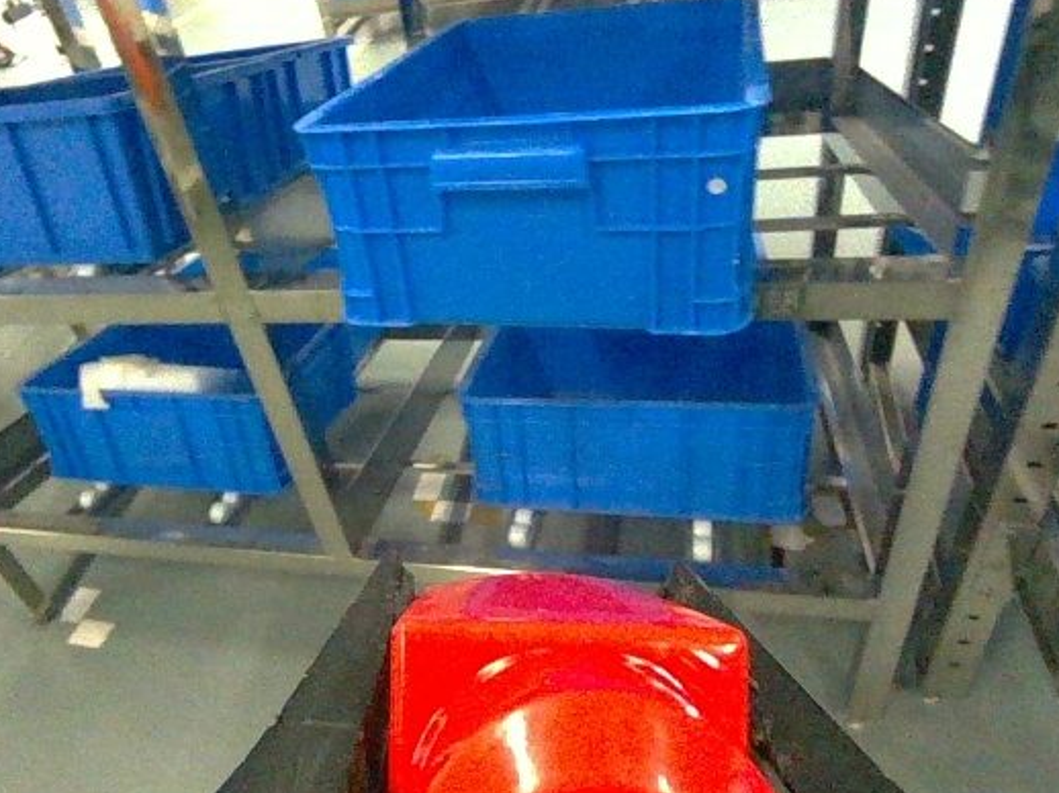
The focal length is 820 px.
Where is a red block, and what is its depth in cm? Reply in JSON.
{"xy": [571, 710], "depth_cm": 6.6}
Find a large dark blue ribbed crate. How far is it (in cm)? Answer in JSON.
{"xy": [211, 440], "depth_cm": 116.9}
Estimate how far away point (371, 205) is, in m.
0.607
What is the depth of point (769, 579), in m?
0.950
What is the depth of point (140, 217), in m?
0.866
